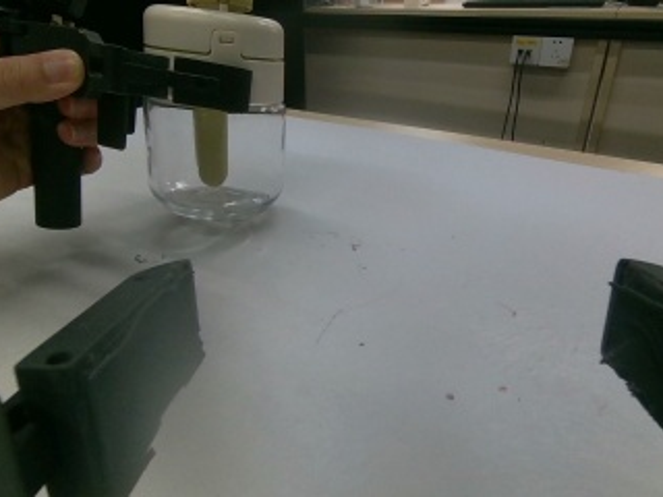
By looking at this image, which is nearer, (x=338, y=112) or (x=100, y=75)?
(x=100, y=75)

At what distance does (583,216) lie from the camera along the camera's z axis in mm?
295

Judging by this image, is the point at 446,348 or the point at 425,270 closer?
the point at 446,348

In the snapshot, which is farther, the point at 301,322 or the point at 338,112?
the point at 338,112

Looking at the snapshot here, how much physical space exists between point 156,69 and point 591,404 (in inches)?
9.31

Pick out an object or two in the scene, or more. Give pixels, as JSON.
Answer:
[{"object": "glass", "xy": [214, 156]}]

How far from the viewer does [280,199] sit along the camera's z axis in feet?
1.131

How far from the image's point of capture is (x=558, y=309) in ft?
0.703

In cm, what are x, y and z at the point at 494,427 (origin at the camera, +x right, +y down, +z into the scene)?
(6.0, 6.6, 16.1)

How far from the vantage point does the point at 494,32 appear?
52.02 inches

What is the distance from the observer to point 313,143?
0.455m

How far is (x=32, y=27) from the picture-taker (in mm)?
210

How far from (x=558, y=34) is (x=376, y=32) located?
577mm

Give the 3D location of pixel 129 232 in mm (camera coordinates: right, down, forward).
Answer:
(-135, -10, 311)

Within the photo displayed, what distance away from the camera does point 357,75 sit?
1.613m

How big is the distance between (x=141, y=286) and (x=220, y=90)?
0.175m

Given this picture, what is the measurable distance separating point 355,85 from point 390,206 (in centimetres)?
142.6

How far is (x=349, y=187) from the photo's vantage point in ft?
1.178
